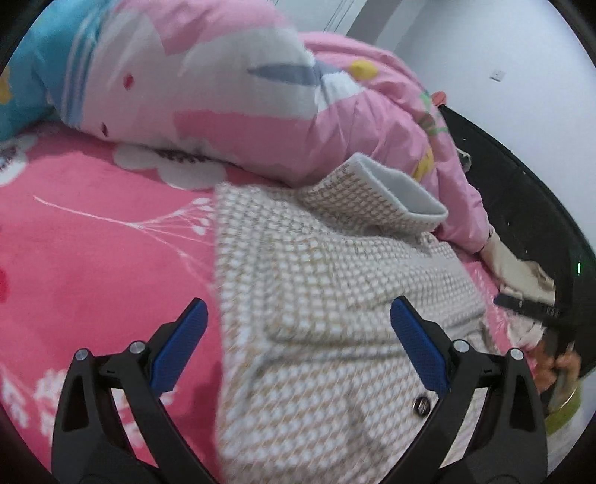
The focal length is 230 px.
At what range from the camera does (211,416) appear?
0.110m

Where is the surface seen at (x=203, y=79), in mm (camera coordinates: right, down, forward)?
(-102, -168, 185)

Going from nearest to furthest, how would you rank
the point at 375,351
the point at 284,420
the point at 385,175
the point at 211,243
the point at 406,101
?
the point at 284,420 < the point at 375,351 < the point at 211,243 < the point at 385,175 < the point at 406,101

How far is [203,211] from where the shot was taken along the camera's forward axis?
0.250 metres

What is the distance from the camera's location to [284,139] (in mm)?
250

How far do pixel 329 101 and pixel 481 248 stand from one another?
22.12 inches

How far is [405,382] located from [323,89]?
13.19 inches

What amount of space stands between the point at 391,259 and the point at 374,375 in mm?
149

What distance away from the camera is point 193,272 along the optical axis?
0.615 ft

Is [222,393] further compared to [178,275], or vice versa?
[178,275]

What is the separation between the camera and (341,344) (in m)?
0.163

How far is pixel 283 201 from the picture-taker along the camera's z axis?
0.298m

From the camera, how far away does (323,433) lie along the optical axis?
0.109 meters

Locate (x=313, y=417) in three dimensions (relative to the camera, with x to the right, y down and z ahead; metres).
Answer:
(0.009, 0.119, 0.117)

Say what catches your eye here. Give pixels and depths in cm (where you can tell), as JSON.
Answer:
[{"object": "bunched pink quilt", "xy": [231, 93], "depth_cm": 20.2}, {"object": "blue pillow", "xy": [34, 71]}, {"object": "white wall", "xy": [503, 45]}, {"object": "pink flowered bed sheet", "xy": [93, 238]}, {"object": "cream garment", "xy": [522, 272]}, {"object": "dark button", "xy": [423, 404]}]

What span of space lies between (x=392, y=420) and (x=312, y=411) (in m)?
0.076

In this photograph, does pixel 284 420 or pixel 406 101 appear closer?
pixel 284 420

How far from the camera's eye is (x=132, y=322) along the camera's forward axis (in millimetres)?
129
